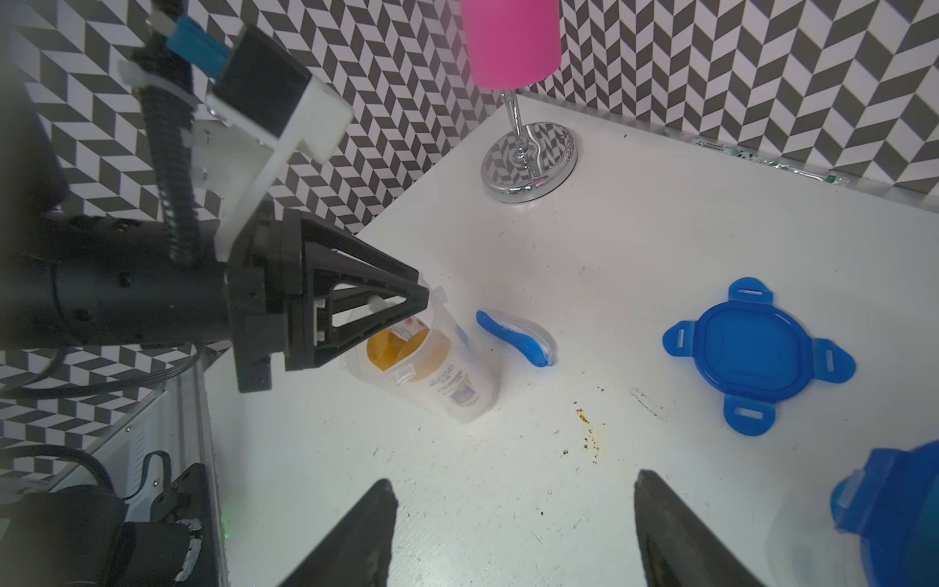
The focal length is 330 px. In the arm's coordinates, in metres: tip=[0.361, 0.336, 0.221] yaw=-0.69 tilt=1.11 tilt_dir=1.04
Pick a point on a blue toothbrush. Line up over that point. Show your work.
Blue toothbrush: at (516, 338)
Going straight down, the gripper lands at: (576, 538)
Gap right in the image: about -0.037 m
Gap up in the image: about 0.160 m
Image right, in the arm's axes = (cos(yaw), sin(yaw)) = (cos(-0.69), sin(-0.69)) = (0.771, -0.637)
Image up, in the arm's axes = (-sin(yaw), cos(yaw)) = (0.637, 0.771)
Move = gap right * image right + gap up * image up = -0.037 * (0.771, -0.637) + 0.160 * (0.637, 0.771) = (0.073, 0.147) m
Target = tip + move = (0.361, 0.336) + (0.073, 0.147) = (0.434, 0.483) m
Distance to move = sqrt(0.073^2 + 0.147^2) = 0.164 m
Lined up already (within 0.02 m)? 0.164 >= 0.02, so no
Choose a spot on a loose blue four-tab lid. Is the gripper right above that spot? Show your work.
Loose blue four-tab lid: at (758, 351)
Going straight down, the gripper lands at: (576, 538)
Gap right in the image: about 0.166 m
Gap up in the image: about 0.120 m
Image right, in the arm's axes = (cos(yaw), sin(yaw)) = (cos(-0.69), sin(-0.69)) = (0.771, -0.637)
Image up, in the arm's axes = (-sin(yaw), cos(yaw)) = (0.637, 0.771)
Move = gap right * image right + gap up * image up = 0.166 * (0.771, -0.637) + 0.120 * (0.637, 0.771) = (0.204, -0.013) m
Target = tip + move = (0.361, 0.336) + (0.204, -0.013) = (0.565, 0.323) m
Distance to move = sqrt(0.204^2 + (-0.013)^2) = 0.204 m
Lined up (within 0.02 m)? 0.204 >= 0.02, so no
